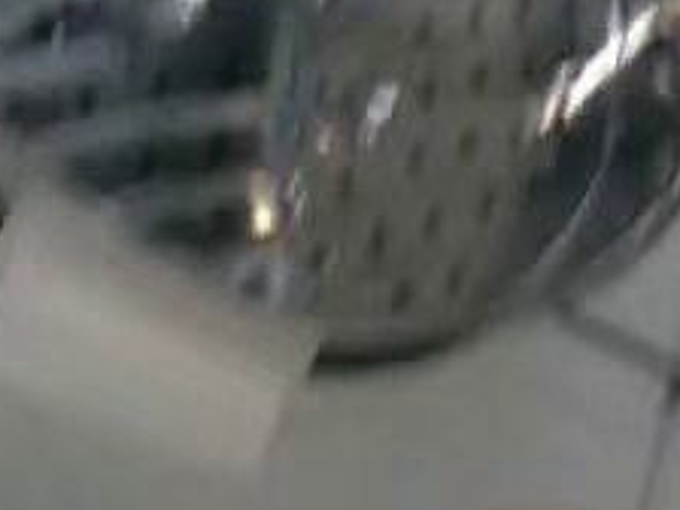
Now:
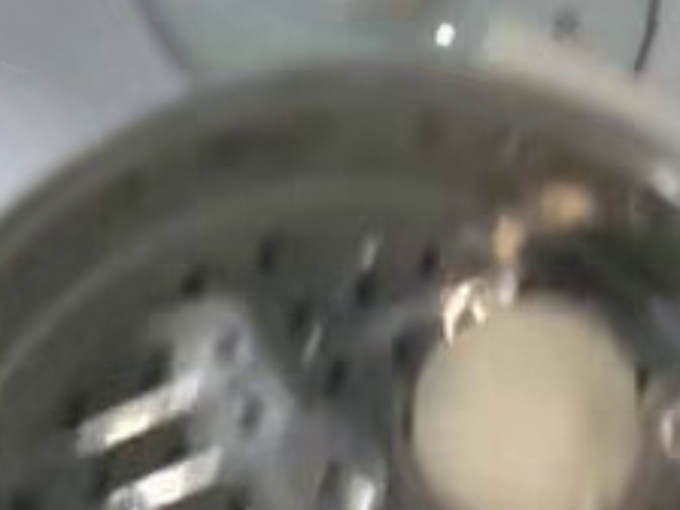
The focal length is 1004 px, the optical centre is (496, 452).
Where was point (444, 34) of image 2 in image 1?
out of view
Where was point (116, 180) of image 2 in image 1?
out of view
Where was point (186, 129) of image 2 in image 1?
out of view
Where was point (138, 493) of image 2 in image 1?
out of view
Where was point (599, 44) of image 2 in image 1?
out of view
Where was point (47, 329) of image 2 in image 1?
out of view
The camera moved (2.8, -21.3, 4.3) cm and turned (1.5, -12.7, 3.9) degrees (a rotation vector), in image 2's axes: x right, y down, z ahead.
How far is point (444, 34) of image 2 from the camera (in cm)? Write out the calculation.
Match in image 1: out of view, so can't triangulate
Depth ~ 50.5 cm
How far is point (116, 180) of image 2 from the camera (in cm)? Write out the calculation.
Match in image 1: out of view, so can't triangulate
Depth ~ 24.8 cm
